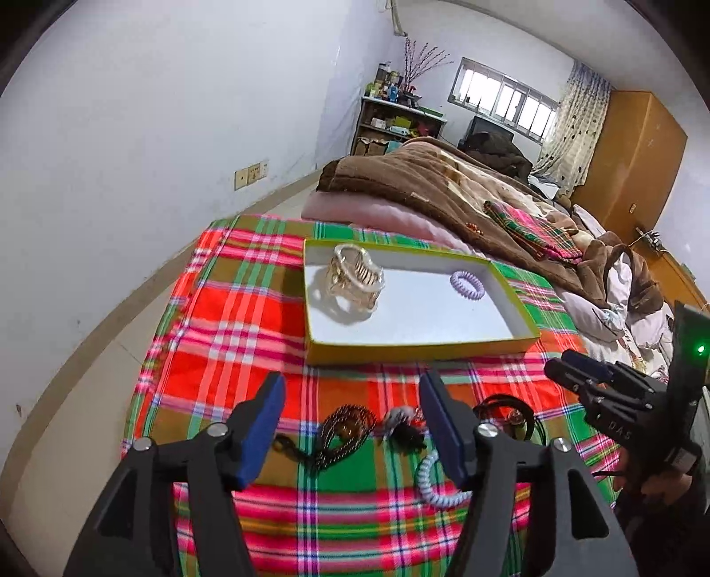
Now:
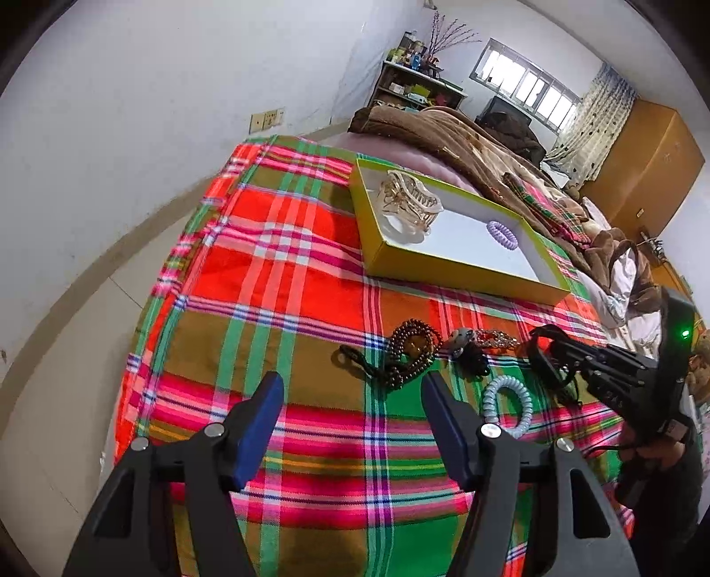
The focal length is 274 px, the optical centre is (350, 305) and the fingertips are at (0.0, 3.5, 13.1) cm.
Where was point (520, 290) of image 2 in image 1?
[476, 350]
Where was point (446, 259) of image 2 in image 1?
[378, 346]
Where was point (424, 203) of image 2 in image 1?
[367, 281]
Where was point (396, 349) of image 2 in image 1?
[326, 436]
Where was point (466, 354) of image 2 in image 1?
[399, 432]
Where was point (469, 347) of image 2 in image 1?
[401, 427]
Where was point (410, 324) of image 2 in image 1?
[342, 411]
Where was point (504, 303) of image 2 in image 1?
[458, 366]
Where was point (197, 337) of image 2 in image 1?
[168, 431]
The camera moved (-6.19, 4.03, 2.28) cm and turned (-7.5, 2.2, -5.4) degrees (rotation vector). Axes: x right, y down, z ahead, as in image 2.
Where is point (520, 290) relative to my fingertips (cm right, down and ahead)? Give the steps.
Same point in image 1: (476, 350)
Lens distortion: too large to triangulate
Depth ≈ 24.8 cm
Right of the camera ≈ 17.9 cm
Down from the camera ≈ -1.6 cm
Offset = (right, down, depth) - fingertips = (17.9, -1.6, 24.8) - (0.0, 3.5, 13.1) = (17.9, -5.1, 11.7) cm
If I closed now, would that point be between the fingertips? no
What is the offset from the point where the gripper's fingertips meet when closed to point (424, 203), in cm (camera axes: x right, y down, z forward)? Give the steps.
Same point in image 1: (367, 281)
Lens distortion: too large to triangulate
Depth ≈ 25.0 cm
Right of the camera ≈ 7.3 cm
Down from the camera ≈ -10.0 cm
Offset = (right, down, depth) - fingertips = (7.3, -10.0, 25.0) - (0.0, 3.5, 13.1) = (7.3, -13.5, 11.9) cm
If I closed now, would that point be between the fingertips? no
